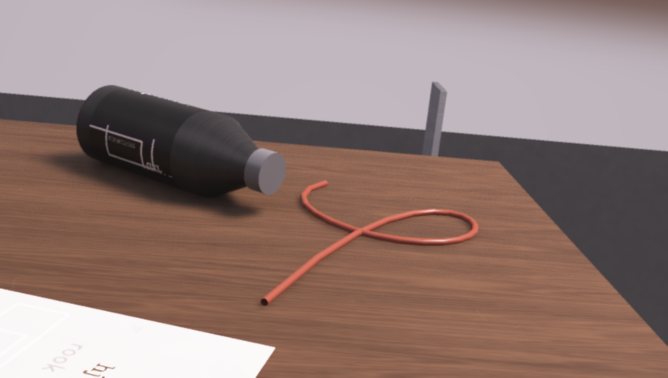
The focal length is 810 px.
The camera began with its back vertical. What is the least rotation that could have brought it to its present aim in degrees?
17°.
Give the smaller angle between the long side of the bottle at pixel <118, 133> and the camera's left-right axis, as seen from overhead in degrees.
35°.
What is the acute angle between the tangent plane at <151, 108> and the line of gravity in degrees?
61°.
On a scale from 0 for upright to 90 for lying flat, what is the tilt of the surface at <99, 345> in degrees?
90°.
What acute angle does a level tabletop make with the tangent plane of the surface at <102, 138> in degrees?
86°.
